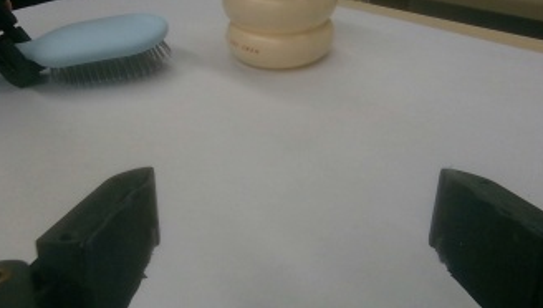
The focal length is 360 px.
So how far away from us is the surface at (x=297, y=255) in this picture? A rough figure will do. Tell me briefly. The depth is 18 centimetres.
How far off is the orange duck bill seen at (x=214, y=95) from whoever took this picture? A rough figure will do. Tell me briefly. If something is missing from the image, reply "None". None
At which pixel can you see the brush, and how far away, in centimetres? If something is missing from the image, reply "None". (x=103, y=37), 30 centimetres
